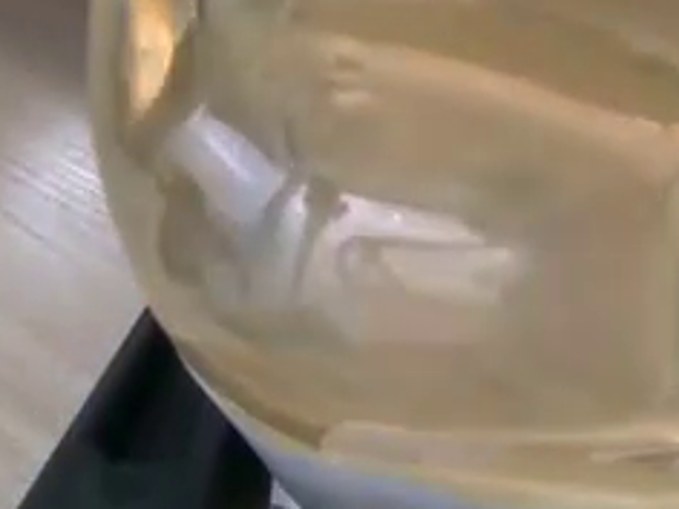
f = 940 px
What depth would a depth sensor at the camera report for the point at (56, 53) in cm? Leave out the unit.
49.4
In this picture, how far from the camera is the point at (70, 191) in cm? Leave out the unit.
44.1
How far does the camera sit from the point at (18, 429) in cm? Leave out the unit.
38.3
